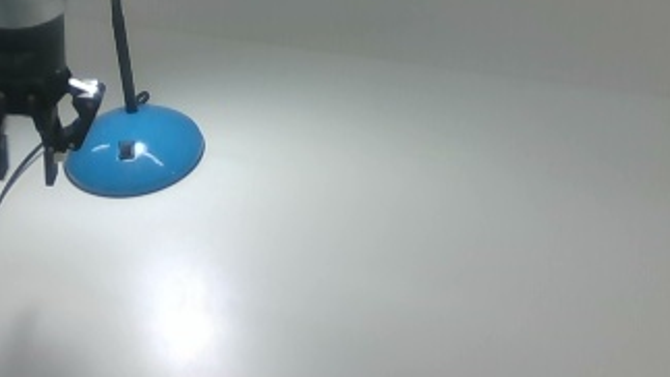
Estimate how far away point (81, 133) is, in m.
1.043
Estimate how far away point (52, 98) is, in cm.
102.6
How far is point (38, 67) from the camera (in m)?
0.987
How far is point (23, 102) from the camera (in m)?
1.032
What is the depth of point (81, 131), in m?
1.041
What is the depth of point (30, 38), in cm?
96.8
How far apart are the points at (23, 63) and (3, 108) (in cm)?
6.8
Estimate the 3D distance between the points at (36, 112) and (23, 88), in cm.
2.3
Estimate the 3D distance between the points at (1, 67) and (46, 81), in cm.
4.8
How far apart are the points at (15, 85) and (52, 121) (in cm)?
4.7
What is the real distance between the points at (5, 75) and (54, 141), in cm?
9.1
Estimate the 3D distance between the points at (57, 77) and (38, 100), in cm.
2.5
